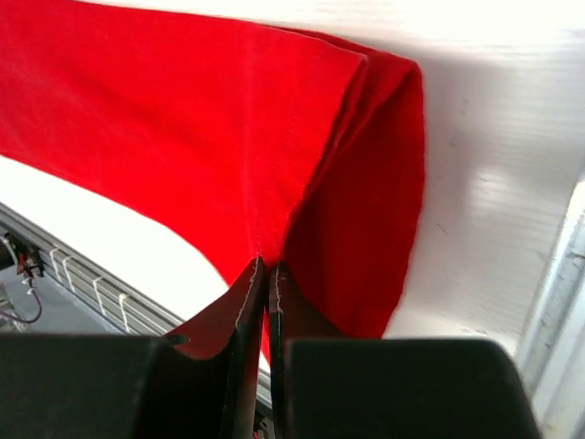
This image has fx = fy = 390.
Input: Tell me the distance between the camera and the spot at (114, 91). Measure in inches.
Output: around 13.7 in
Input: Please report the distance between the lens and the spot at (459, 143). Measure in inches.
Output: around 7.7 in
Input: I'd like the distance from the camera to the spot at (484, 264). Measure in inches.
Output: around 8.2 in
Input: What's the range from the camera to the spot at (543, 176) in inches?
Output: around 7.0 in
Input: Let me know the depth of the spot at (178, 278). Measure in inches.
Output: around 16.5 in
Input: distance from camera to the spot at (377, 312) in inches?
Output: around 9.8 in
